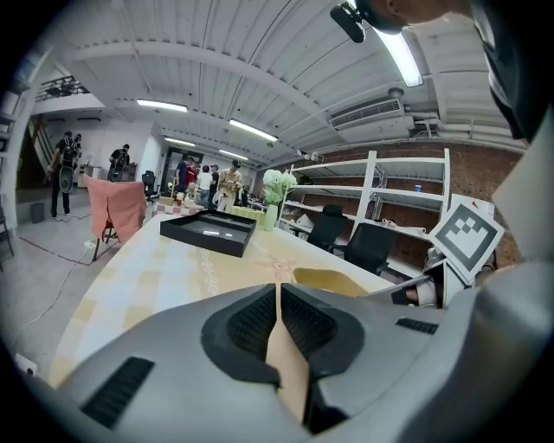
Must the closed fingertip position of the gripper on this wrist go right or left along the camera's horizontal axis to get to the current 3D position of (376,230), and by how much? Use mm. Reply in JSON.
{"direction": "right", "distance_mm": 1116}

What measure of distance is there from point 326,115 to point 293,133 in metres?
1.230

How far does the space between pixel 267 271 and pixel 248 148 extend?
5390 millimetres

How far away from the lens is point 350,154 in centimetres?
241.1

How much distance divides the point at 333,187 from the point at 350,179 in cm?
69.3

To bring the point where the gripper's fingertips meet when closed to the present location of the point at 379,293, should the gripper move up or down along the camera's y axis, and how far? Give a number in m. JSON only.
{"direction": "down", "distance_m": 0.037}

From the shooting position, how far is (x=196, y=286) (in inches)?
6.19

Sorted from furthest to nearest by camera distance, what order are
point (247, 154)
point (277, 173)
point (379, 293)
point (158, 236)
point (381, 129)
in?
point (247, 154) > point (381, 129) > point (277, 173) > point (158, 236) > point (379, 293)

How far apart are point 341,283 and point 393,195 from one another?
181.4 centimetres

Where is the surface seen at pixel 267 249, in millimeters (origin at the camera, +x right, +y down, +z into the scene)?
(-25, 85, 376)

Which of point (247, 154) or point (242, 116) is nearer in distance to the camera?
point (242, 116)

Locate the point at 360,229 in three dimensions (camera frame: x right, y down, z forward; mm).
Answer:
(1014, 109, 1420)

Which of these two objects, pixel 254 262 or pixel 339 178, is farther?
pixel 339 178

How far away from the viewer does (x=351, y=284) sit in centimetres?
18.6

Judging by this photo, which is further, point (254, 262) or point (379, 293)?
point (254, 262)

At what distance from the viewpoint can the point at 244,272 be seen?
0.229 metres

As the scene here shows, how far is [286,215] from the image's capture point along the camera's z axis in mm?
3090

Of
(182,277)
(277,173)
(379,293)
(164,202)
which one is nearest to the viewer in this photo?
(379,293)

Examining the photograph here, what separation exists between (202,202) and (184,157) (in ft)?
10.765

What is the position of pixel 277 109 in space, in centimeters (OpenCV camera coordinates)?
(2.1, -230.7, 222.4)

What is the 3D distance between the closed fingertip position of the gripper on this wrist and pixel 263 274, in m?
0.144

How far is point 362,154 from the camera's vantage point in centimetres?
217.8

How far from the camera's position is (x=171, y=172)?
4630 millimetres

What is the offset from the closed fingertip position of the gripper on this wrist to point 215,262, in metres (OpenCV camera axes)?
(-0.126, 0.028, 0.125)

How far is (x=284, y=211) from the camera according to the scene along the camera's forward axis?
10.436 ft

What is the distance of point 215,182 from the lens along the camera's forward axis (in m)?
3.562

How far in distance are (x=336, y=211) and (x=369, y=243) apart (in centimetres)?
62.6
